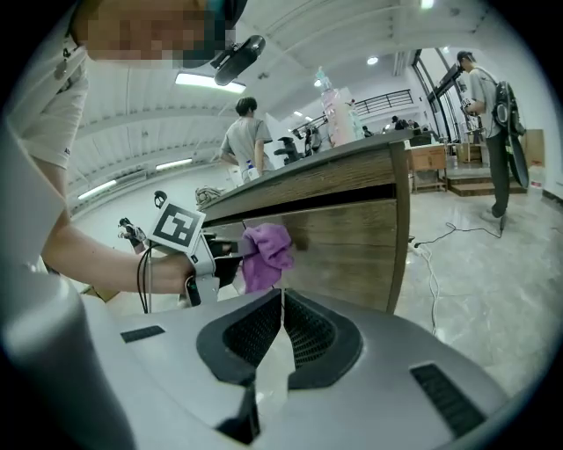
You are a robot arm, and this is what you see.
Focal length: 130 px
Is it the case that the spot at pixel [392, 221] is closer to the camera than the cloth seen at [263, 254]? yes
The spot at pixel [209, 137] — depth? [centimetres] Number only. 337.7
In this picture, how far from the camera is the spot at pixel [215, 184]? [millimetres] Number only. 4935
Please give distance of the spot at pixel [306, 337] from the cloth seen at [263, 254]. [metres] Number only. 0.184
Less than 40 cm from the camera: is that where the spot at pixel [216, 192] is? no
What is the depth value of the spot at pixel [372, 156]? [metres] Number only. 0.149
